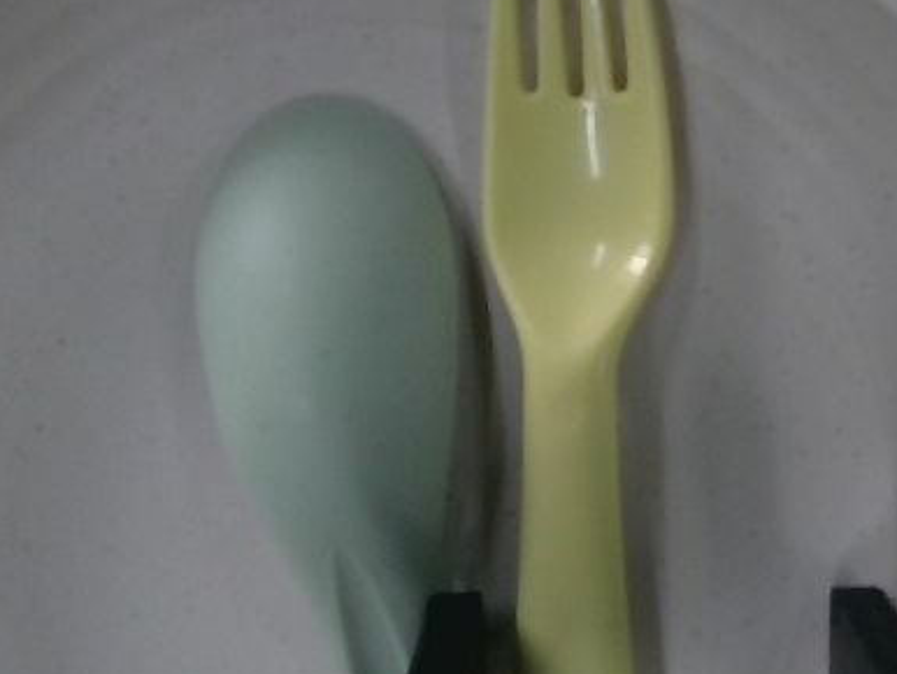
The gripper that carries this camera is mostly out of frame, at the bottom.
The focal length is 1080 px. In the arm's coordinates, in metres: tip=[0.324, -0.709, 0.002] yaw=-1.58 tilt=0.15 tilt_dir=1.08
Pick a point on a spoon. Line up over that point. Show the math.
Spoon: at (331, 333)
Spot straight below the gripper: (656, 652)
Error right in the picture ≈ -0.039 m
Error up in the picture ≈ 0.051 m
Picture right, in the arm's axes = (cos(yaw), sin(yaw)) = (cos(-1.58), sin(-1.58)) = (-0.009, -1.000)
Picture up, in the arm's axes = (-sin(yaw), cos(yaw)) = (1.000, -0.009)
Move = error right * picture right + error up * picture up = -0.039 * (-0.009, -1.000) + 0.051 * (1.000, -0.009) = (0.051, 0.039) m
New position = tip + move = (0.324, -0.709) + (0.051, 0.039) = (0.375, -0.670) m
Distance to move = sqrt(0.051^2 + 0.039^2) = 0.064 m
Lined up before moving (within 0.02 m)? 0.064 >= 0.02, so no
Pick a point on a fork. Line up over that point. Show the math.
Fork: at (579, 214)
Spot straight below the gripper: (656, 652)
Error right in the picture ≈ -0.008 m
Error up in the picture ≈ 0.065 m
Picture right, in the arm's axes = (cos(yaw), sin(yaw)) = (cos(-1.58), sin(-1.58)) = (-0.009, -1.000)
Picture up, in the arm's axes = (-sin(yaw), cos(yaw)) = (1.000, -0.009)
Move = error right * picture right + error up * picture up = -0.008 * (-0.009, -1.000) + 0.065 * (1.000, -0.009) = (0.065, 0.007) m
New position = tip + move = (0.324, -0.709) + (0.065, 0.007) = (0.389, -0.702) m
Distance to move = sqrt(0.065^2 + 0.007^2) = 0.065 m
Lined up before moving (within 0.02 m)? 0.065 >= 0.02, so no
